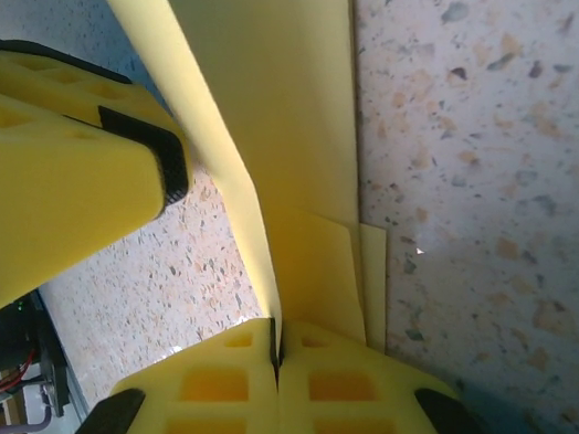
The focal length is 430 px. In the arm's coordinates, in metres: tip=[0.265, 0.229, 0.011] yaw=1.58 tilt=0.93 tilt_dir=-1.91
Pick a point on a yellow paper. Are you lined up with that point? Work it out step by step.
Yellow paper: pixel (230, 7)
Spot straight below the gripper: (301, 333)
Error right in the picture ~ -0.005 m
Error up in the picture ~ 0.068 m
Picture right, in the arm's axes = (cos(yaw), sin(yaw)) = (cos(1.58), sin(1.58)) = (-0.009, 1.000)
Picture up, in the arm's axes = (-sin(yaw), cos(yaw)) = (-1.000, -0.009)
Move = error right * picture right + error up * picture up = -0.005 * (-0.009, 1.000) + 0.068 * (-1.000, -0.009) = (-0.068, -0.006) m
Target = tip + move = (0.265, 0.229) + (-0.068, -0.006) = (0.197, 0.223) m
Distance to move = sqrt((-0.068)**2 + (-0.006)**2) = 0.068 m
Lined up (within 0.02 m)? 0.068 >= 0.02, so no
